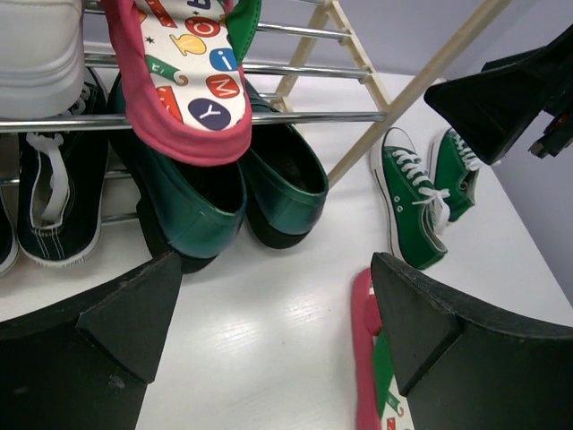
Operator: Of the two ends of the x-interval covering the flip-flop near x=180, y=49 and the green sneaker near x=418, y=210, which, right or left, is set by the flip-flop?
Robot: left
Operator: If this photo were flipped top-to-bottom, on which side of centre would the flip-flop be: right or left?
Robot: left
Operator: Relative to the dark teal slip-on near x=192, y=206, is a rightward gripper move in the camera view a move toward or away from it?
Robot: away from
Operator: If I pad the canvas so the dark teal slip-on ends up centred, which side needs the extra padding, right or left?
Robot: left
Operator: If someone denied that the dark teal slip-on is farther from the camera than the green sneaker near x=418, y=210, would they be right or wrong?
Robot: right
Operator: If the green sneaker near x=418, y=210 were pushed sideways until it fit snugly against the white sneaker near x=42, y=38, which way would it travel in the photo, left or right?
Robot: left
